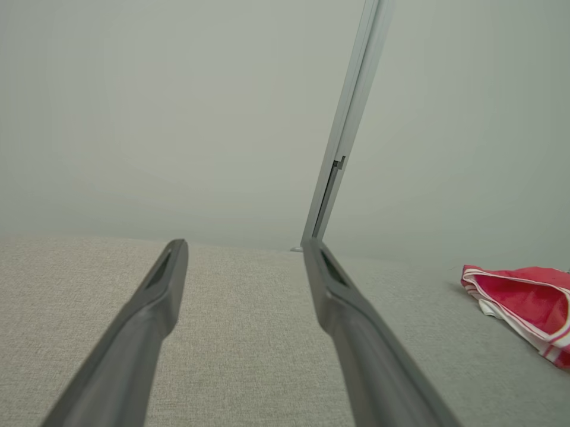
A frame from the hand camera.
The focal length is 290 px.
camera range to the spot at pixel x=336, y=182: 30.4 inches
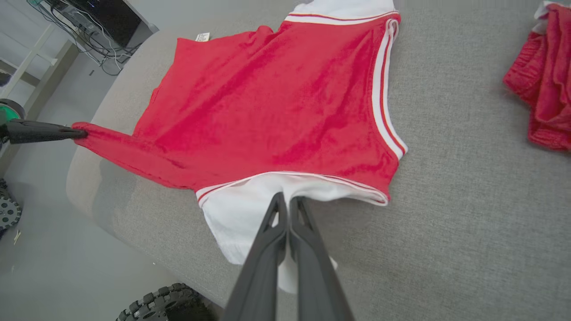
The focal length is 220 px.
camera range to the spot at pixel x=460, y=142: 7.4 inches
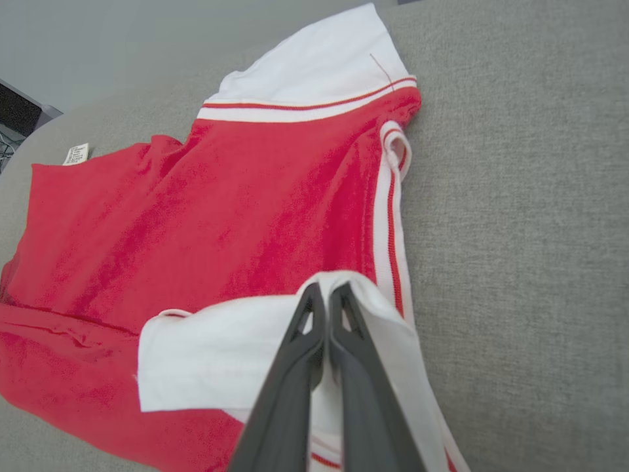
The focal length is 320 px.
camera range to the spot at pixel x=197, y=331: 5.4 inches
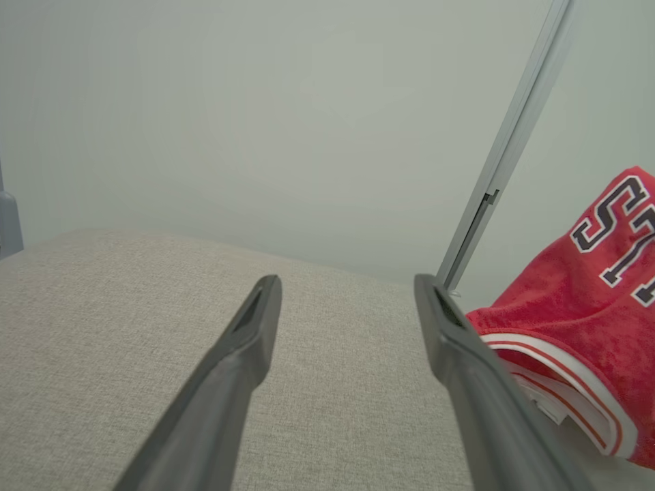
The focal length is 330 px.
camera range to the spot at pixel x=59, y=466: 6.8 inches
